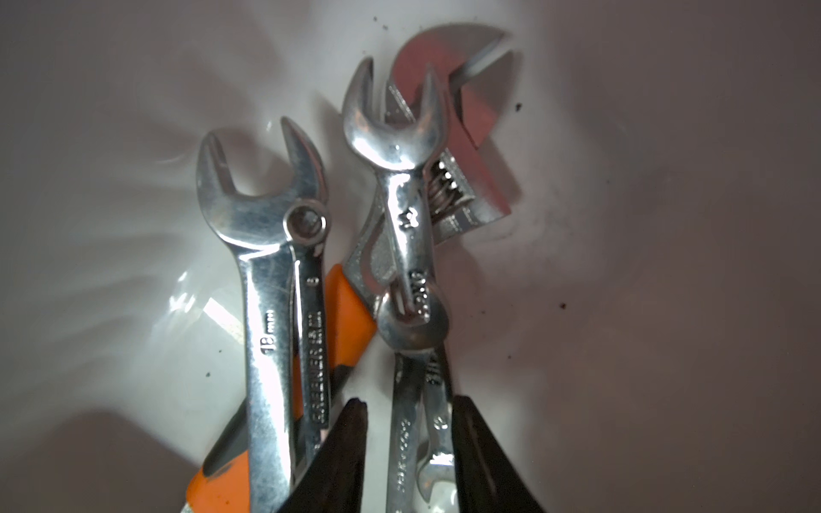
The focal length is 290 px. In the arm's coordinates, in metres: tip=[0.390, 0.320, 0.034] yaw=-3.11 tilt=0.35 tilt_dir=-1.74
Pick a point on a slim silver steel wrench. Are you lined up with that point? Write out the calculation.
Slim silver steel wrench: at (407, 426)
Spot straight below the gripper: (405, 399)
Gap right in the picture ≈ 0.002 m
Gap up in the picture ≈ -0.011 m
Picture right, in the arm's axes = (cos(yaw), sin(yaw)) = (cos(-3.11), sin(-3.11)) = (-1.000, -0.032)
Picture up, in the arm's axes = (-sin(yaw), cos(yaw)) = (0.032, -1.000)
Move = gap right × picture right + gap up × picture up = 0.002 × (-1.000, -0.032) + (-0.011) × (0.032, -1.000) = (-0.002, 0.011) m
New position = tip + move = (0.390, 0.320) + (-0.002, 0.011) = (0.388, 0.331) m
Length of the move = √((-0.002)² + 0.011²) = 0.011 m
Lined up (within 0.02 m)? 0.011 < 0.02, so yes
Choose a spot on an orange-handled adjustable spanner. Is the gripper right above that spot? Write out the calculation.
Orange-handled adjustable spanner: at (471, 144)
Spot straight below the gripper: (405, 399)
Gap right in the picture ≈ 0.021 m
Gap up in the picture ≈ 0.082 m
Picture right, in the arm's axes = (cos(yaw), sin(yaw)) = (cos(-3.11), sin(-3.11)) = (-1.000, -0.032)
Picture up, in the arm's axes = (-sin(yaw), cos(yaw)) = (0.032, -1.000)
Move = gap right × picture right + gap up × picture up = 0.021 × (-1.000, -0.032) + 0.082 × (0.032, -1.000) = (-0.018, -0.083) m
New position = tip + move = (0.390, 0.320) + (-0.018, -0.083) = (0.372, 0.237) m
Length of the move = √((-0.018)² + (-0.083)²) = 0.085 m
Lined up (within 0.02 m)? 0.085 ≥ 0.02, so no
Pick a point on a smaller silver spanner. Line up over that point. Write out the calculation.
Smaller silver spanner: at (438, 449)
Spot straight below the gripper: (405, 399)
Gap right in the picture ≈ 0.013 m
Gap up in the picture ≈ -0.020 m
Picture right, in the arm's axes = (cos(yaw), sin(yaw)) = (cos(-3.11), sin(-3.11)) = (-1.000, -0.032)
Picture up, in the arm's axes = (-sin(yaw), cos(yaw)) = (0.032, -1.000)
Move = gap right × picture right + gap up × picture up = 0.013 × (-1.000, -0.032) + (-0.020) × (0.032, -1.000) = (-0.014, 0.020) m
New position = tip + move = (0.390, 0.320) + (-0.014, 0.020) = (0.376, 0.340) m
Length of the move = √((-0.014)² + 0.020²) = 0.024 m
Lined up before moving (within 0.02 m)? 0.024 ≥ 0.02, so no
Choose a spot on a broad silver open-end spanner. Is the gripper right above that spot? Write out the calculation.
Broad silver open-end spanner: at (267, 310)
Spot straight below the gripper: (405, 399)
Gap right in the picture ≈ -0.043 m
Gap up in the picture ≈ 0.034 m
Picture right, in the arm's axes = (cos(yaw), sin(yaw)) = (cos(-3.11), sin(-3.11)) = (-1.000, -0.032)
Picture up, in the arm's axes = (-sin(yaw), cos(yaw)) = (0.032, -1.000)
Move = gap right × picture right + gap up × picture up = -0.043 × (-1.000, -0.032) + 0.034 × (0.032, -1.000) = (0.044, -0.033) m
New position = tip + move = (0.390, 0.320) + (0.044, -0.033) = (0.434, 0.287) m
Length of the move = √(0.044² + (-0.033)²) = 0.055 m
Lined up (within 0.02 m)? 0.055 ≥ 0.02, so no
